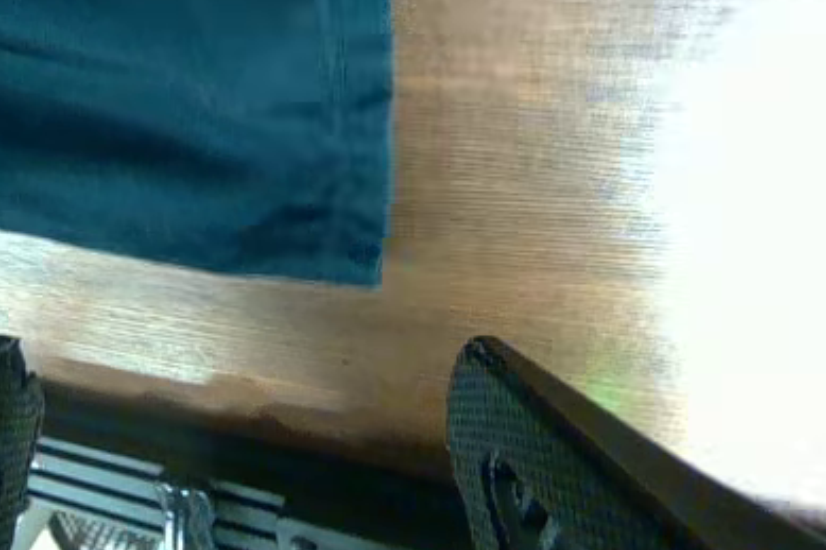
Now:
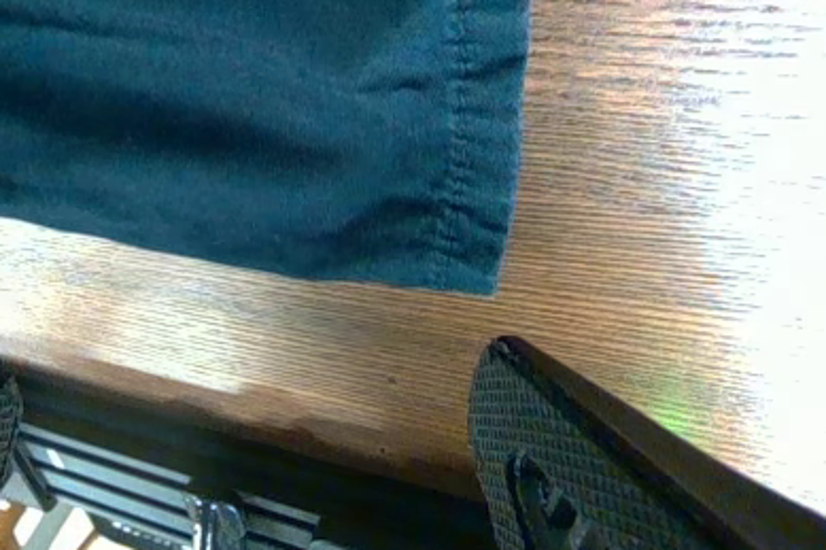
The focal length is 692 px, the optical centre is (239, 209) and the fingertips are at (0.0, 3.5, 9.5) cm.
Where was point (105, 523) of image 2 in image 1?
[77, 522]
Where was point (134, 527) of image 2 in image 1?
[105, 524]
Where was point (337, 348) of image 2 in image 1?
[297, 334]
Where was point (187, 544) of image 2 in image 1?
[159, 536]
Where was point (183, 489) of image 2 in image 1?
[155, 479]
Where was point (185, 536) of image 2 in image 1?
[156, 528]
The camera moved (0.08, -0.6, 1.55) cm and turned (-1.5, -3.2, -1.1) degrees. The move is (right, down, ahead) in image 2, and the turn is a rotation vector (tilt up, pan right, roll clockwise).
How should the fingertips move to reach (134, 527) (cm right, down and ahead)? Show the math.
Same point in image 1: (105, 524)
Lens distortion: small
Corrected for the turn = (105, 524) rotated by (1.5, 3.2, 1.1) degrees = (140, 497)
Parallax in y = 497 − 527 = -30 px
Pixels from centre = 497 − 209 = 288 px
Depth = (focal length × move down − pixels from centre × move ahead) / parallax = (692 × (-0.6) − 288 × 1.55) / (-30) = (-415.2 − 446.4) / (-30) = -861.6 / (-30) = 28.7 cm
Right of the camera = (x − centre x) × depth / focal length = (134 − 239) × 28.7 / 692 = -4.4 cm
Down from the camera = (y − centre y) × depth / focal length = (527 − 209) × 28.7 / 692 = 13.2 cm
From the fingertips = (right, down, depth) − fingertips = (-4.4, 13.2, 28.7) − (0.0, 3.5, 9.5) = (-4.4, 9.7, 19.2) cm
If I closed now, would that point be between the fingertips? no
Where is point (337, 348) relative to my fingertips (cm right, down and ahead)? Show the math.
Same point in image 1: (297, 334)
Lens distortion: small
Corrected for the turn = (297, 334) rotated by (1.5, 3.2, 1.1) degrees = (334, 318)
Parallax in y = 318 − 348 = -30 px
Pixels from centre = 318 − 209 = 109 px
Depth = (focal length × move down − pixels from centre × move ahead) / parallax = (692 × (-0.6) − 109 × 1.55) / (-30) = (-415.2 − 168.95) / (-30) = -584.15 / (-30) = 19.5 cm
Right of the camera = (x − centre x) × depth / focal length = (337 − 239) × 19.5 / 692 = 2.8 cm
Down from the camera = (y − centre y) × depth / focal length = (348 − 209) × 19.5 / 692 = 3.9 cm
From the fingertips = (right, down, depth) − fingertips = (2.8, 3.9, 19.5) − (0.0, 3.5, 9.5) = (2.8, 0.4, 10.0) cm
If I closed now, would that point be between the fingertips? no
